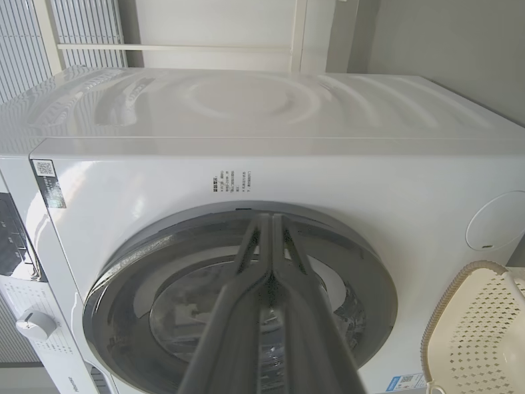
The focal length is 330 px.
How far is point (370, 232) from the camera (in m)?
0.475
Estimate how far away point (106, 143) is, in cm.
40.0
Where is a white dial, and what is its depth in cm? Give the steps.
Position in the image: (36, 325)
Edges: (19, 317), (51, 333)
Size in pixels = √((51 - 19)² + (333 - 317)²) = 36 px
Real size ≈ 5.5 cm
Distance from the camera = focal length × real size / size in pixels = 330 × 5.5 / 36 = 50.4 cm
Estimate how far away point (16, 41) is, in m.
1.228
